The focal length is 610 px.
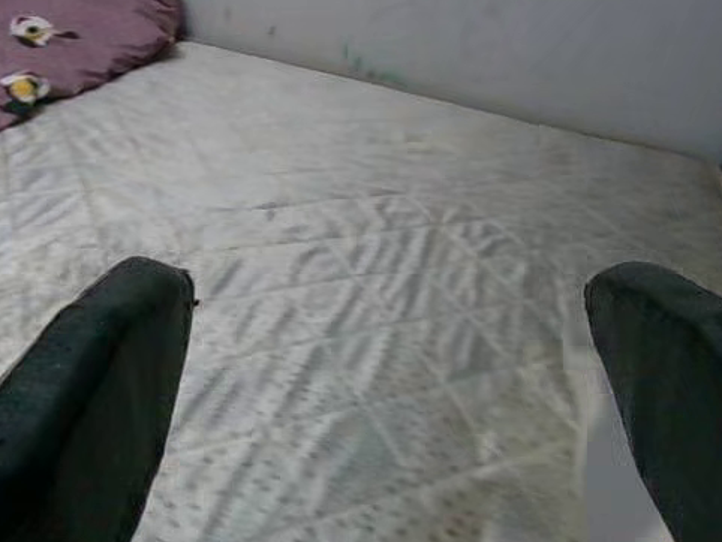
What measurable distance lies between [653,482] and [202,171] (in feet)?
3.075

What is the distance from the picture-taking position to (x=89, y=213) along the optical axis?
0.823 m

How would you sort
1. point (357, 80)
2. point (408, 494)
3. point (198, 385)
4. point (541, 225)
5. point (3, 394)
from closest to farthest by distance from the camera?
point (3, 394), point (408, 494), point (198, 385), point (541, 225), point (357, 80)

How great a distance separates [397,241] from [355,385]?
286mm

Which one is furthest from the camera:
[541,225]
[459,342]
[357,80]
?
[357,80]

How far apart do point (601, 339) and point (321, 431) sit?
1.641 ft

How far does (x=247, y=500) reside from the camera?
1.674 ft

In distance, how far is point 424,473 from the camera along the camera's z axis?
1.834ft

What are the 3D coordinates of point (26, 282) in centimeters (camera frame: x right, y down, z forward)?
(-38.5, 1.3, 69.2)

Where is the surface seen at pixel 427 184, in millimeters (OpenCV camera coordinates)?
(111, -144, 1018)

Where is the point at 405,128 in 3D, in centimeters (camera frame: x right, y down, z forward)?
(8.7, -28.5, 120.9)

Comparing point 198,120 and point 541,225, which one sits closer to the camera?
point 541,225

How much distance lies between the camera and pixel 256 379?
618mm

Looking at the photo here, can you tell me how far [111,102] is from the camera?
113.2cm

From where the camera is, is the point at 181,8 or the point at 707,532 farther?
the point at 181,8

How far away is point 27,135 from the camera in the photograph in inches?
38.81

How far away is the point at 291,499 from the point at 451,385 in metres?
0.216

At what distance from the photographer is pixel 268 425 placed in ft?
1.882

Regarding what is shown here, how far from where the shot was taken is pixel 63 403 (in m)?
0.062

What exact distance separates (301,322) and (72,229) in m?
0.340

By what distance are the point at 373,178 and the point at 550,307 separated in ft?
1.227

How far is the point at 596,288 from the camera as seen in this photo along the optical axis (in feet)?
0.346

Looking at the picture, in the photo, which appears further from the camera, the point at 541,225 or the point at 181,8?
the point at 181,8
